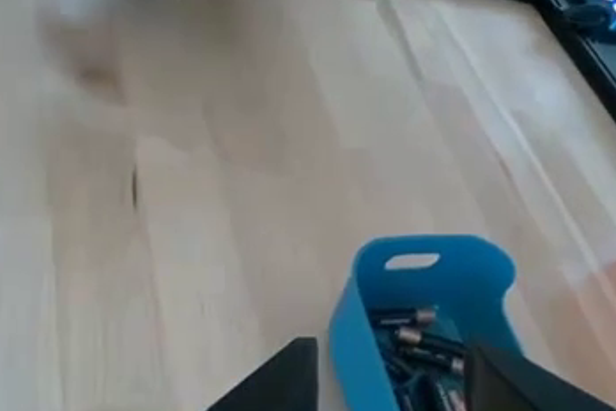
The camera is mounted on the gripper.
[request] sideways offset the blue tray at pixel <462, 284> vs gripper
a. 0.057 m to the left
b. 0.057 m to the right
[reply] b
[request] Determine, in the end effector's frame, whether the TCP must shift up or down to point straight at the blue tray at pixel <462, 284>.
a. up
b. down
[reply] b
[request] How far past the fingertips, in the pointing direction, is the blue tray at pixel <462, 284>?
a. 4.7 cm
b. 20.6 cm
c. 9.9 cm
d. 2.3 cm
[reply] b
